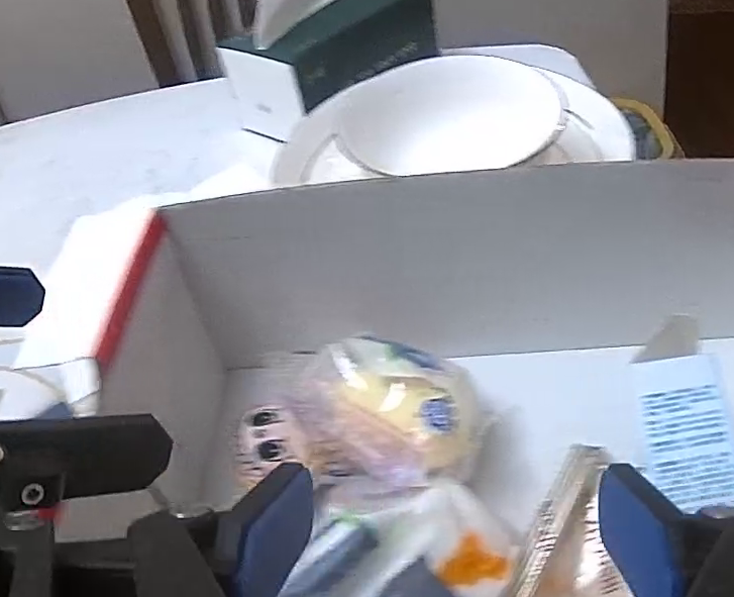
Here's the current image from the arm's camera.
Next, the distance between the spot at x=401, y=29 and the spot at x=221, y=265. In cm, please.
28.4
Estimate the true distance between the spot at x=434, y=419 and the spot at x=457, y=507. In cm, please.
3.6
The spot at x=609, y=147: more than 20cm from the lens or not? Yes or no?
Yes.
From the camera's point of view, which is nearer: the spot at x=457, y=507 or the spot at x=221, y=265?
spot at x=457, y=507
